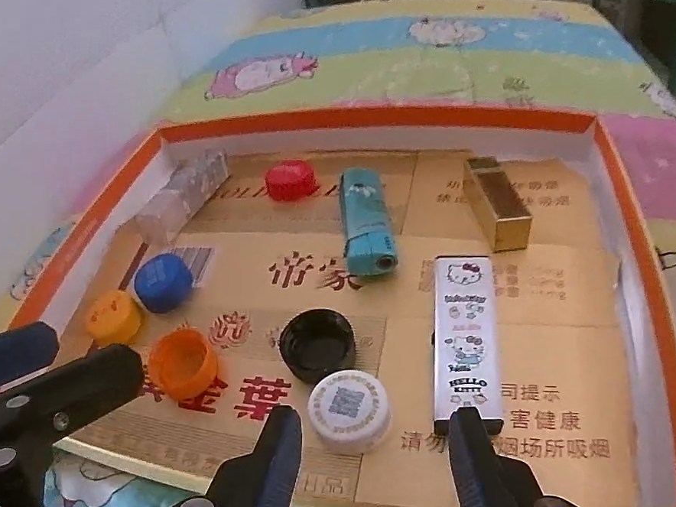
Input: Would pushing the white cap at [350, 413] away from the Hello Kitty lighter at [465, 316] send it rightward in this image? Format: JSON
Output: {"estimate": "no"}
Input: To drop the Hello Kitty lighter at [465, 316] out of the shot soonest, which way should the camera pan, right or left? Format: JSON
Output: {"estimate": "left"}
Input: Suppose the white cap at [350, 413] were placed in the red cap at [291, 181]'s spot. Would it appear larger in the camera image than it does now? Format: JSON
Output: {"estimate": "no"}
